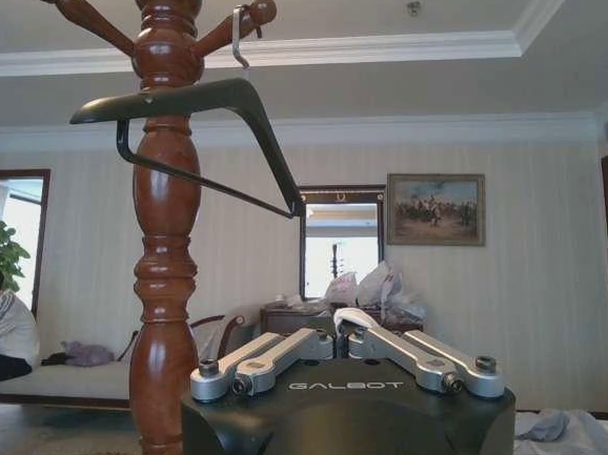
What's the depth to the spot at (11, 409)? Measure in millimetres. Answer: 3371 millimetres
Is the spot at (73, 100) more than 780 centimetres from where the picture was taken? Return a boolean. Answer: False
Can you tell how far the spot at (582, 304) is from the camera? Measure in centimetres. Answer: 326 centimetres
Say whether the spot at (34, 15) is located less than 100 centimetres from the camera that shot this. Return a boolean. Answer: False
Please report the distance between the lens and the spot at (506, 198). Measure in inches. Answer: 135 inches
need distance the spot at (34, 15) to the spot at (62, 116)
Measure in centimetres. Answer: 128 centimetres
